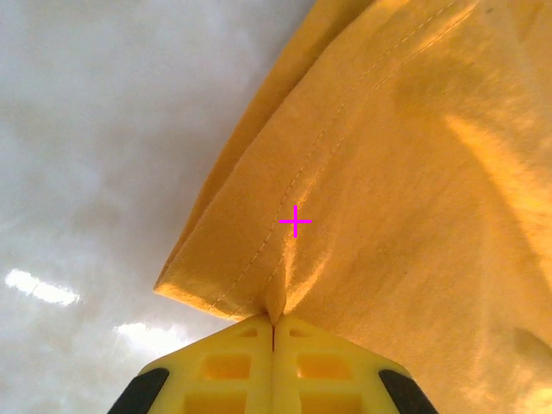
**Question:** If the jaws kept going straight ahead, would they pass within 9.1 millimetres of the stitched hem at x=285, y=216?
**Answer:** nope

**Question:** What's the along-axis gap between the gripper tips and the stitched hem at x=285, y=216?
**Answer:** 30 millimetres

